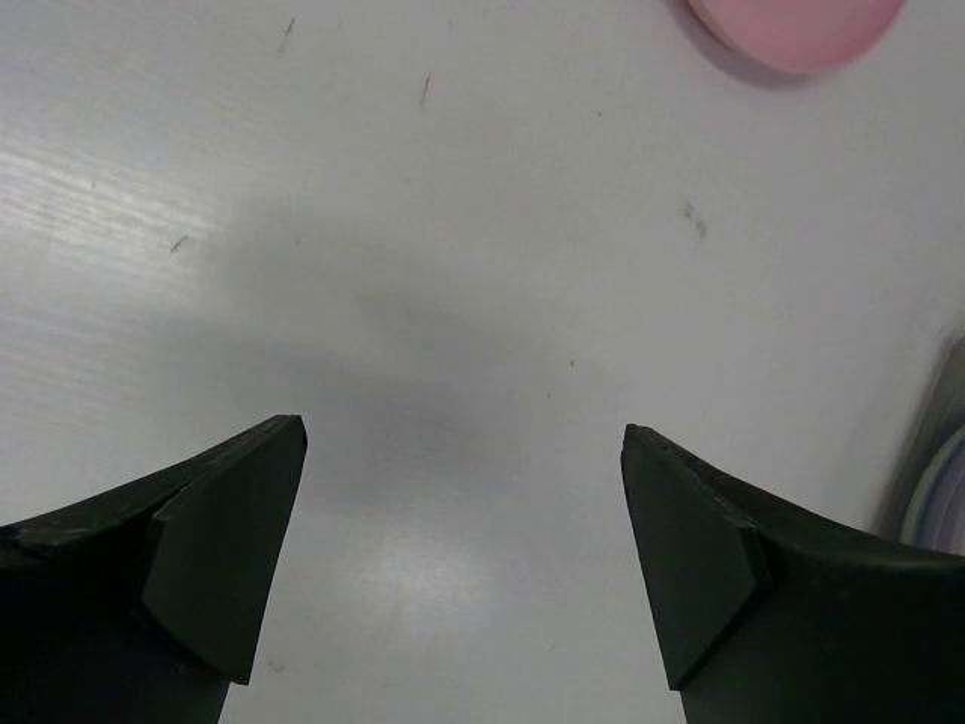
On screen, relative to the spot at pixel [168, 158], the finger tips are lower.
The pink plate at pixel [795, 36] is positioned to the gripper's right.
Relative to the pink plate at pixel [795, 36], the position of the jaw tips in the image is lower.
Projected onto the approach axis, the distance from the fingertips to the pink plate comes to 11.9 in.
